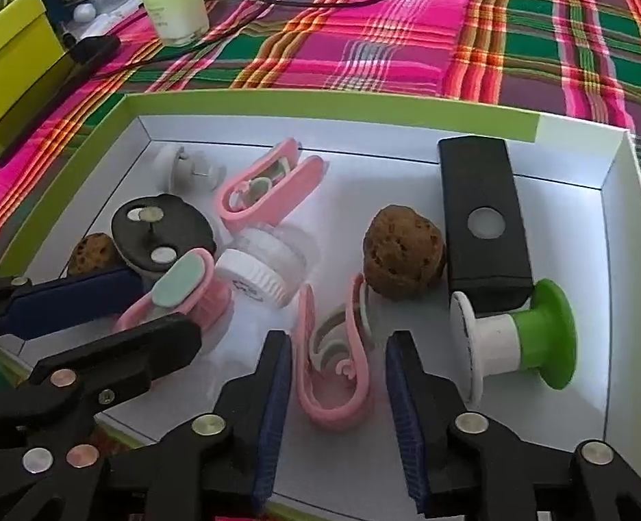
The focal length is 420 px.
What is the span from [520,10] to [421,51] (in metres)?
0.109

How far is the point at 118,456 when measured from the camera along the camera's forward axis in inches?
2.92

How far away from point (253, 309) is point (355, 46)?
185 mm

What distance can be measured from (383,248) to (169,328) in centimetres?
7.0

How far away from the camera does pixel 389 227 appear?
13.4cm

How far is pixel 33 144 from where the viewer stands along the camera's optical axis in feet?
0.881

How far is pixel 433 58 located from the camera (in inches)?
8.85

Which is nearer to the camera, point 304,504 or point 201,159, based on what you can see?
point 304,504

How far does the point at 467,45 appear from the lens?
0.230 m

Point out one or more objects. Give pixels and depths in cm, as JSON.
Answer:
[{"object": "green-and-white spool", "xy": [516, 348], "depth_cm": 10.4}, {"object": "shallow white tray", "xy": [629, 259], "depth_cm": 11.5}, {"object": "plaid cloth", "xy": [544, 53], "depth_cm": 21.6}, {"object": "curved pink clip", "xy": [344, 366], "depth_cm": 12.0}, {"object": "black rectangular block", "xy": [485, 218], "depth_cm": 13.0}]

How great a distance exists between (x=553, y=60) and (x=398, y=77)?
0.103 m

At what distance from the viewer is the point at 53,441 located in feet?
0.251

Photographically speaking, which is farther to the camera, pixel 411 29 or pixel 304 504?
pixel 411 29

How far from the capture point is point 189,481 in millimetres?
65

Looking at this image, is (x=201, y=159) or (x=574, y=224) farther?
(x=201, y=159)

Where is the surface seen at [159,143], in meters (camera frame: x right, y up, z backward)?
(-0.092, 0.066, -0.222)

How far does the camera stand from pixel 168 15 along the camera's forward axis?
27.8cm

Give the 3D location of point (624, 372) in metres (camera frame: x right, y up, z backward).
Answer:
(0.093, -0.036, -0.103)
